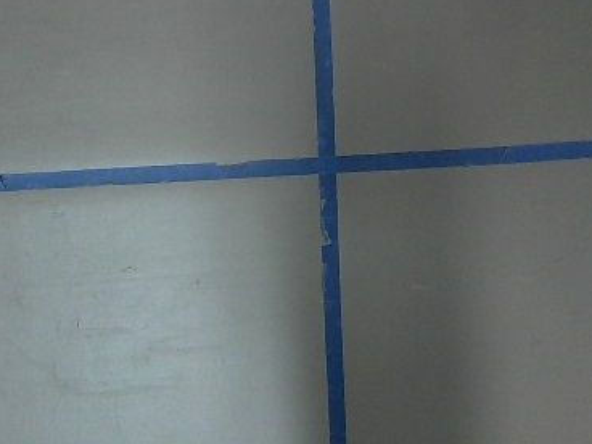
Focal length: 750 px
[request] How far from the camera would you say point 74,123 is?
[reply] About 42.4 centimetres.
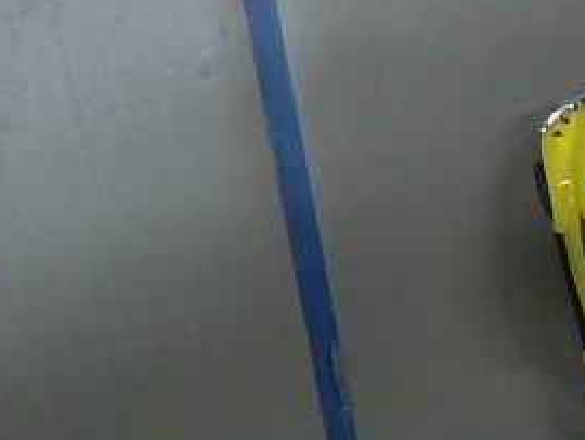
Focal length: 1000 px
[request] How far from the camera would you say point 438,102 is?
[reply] About 30.9 centimetres.
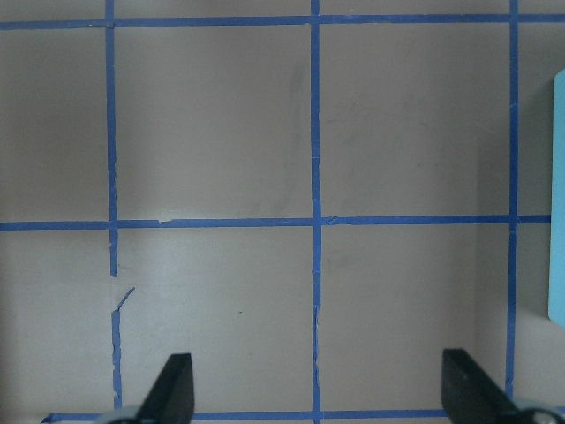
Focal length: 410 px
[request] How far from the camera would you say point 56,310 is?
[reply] About 50.3 centimetres.
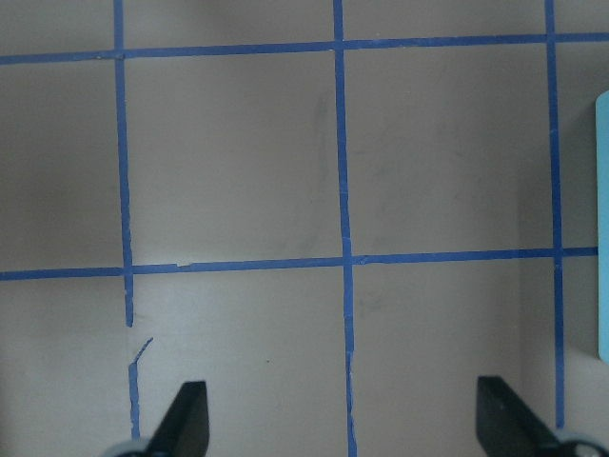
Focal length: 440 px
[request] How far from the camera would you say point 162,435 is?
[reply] About 11.2 centimetres.
